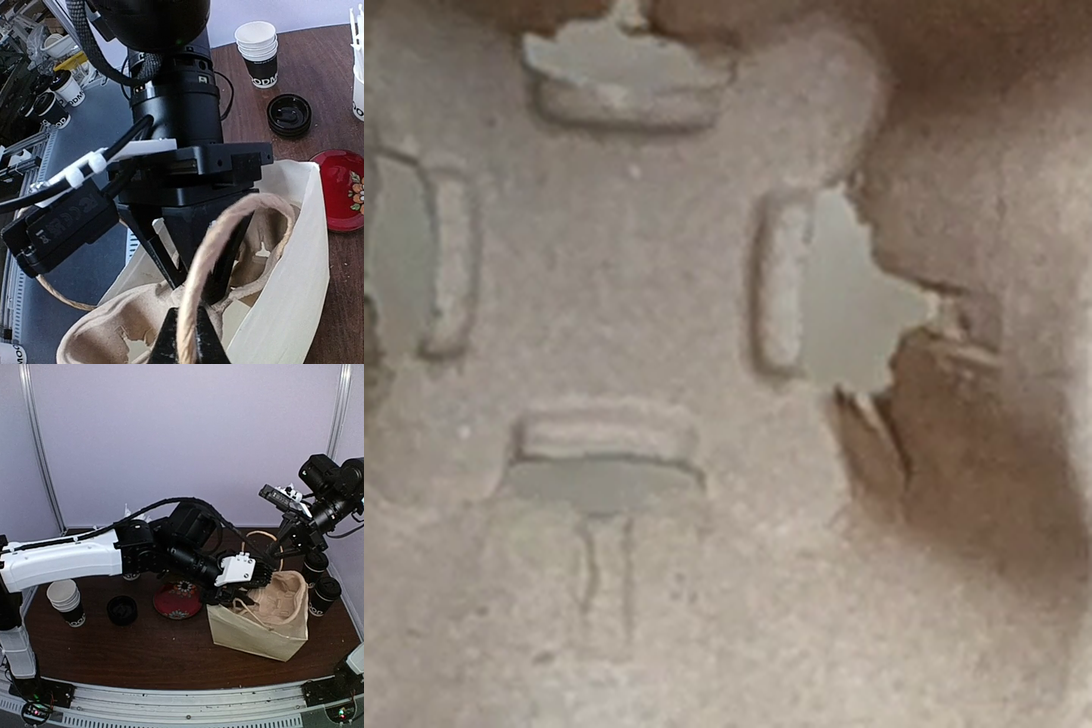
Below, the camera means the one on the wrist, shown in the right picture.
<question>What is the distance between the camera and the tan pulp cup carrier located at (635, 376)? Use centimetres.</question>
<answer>11.6 centimetres</answer>
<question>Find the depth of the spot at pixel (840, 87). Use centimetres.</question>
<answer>11.1 centimetres</answer>
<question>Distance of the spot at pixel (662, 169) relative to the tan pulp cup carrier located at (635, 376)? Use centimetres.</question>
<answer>2.2 centimetres</answer>
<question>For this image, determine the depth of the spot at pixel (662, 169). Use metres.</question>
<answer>0.113 metres</answer>
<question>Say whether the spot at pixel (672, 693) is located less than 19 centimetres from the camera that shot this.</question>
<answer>yes</answer>
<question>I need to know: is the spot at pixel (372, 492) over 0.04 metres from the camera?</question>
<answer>yes</answer>
